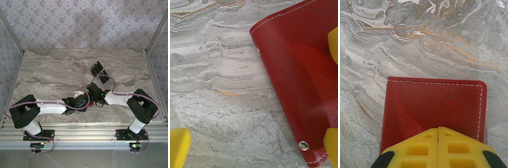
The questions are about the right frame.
[request] Which direction and how far sideways to align the fingertips with the red card holder @ (x=432, y=107)? Use centimetres.
[reply] 0.4 cm to the left
[request] What distance along the pointing axis separates the jaws from the red card holder @ (x=432, y=107)? Use centimetres.
[reply] Approximately 1.2 cm
[request] Teleop check: in the wrist view, should I jog up or down to line up with the red card holder @ (x=432, y=107), and how far? Use centimetres.
[reply] 1.4 cm up
